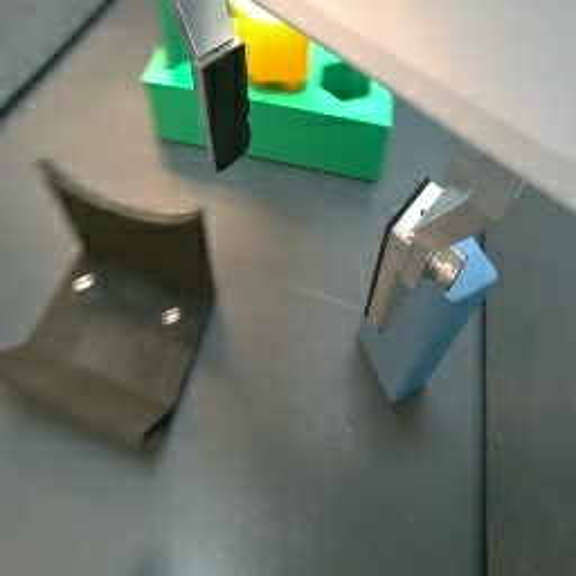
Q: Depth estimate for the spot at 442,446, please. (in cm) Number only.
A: 23.6
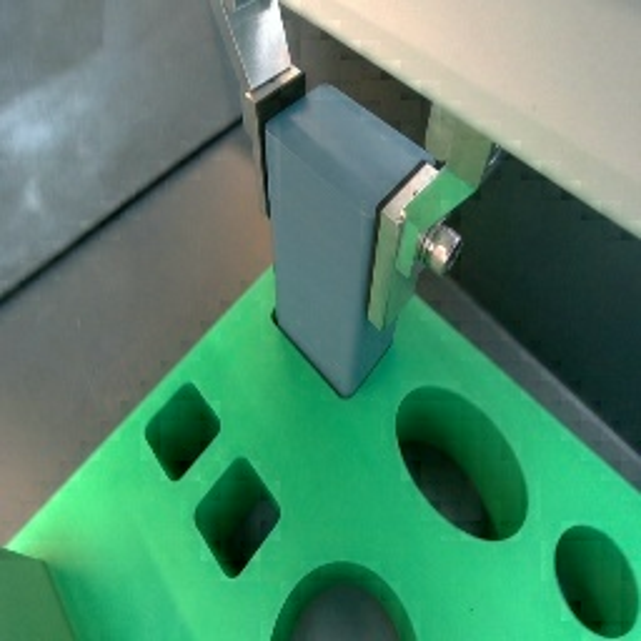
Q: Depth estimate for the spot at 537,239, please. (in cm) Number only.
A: 20.7
